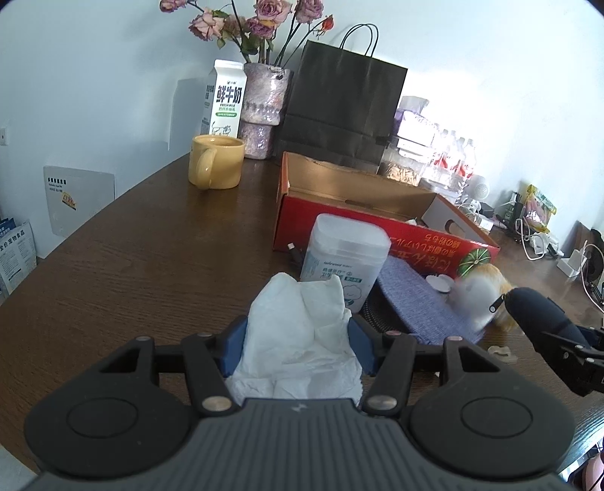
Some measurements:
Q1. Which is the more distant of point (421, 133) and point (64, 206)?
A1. Looking at point (421, 133) and point (64, 206), the one further back is point (64, 206).

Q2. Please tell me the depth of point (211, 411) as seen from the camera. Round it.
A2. Relative to the camera, point (211, 411) sits at a depth of 6cm.

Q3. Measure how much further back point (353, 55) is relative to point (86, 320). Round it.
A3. Point (353, 55) sits deeper in the scene than point (86, 320), by 36cm.

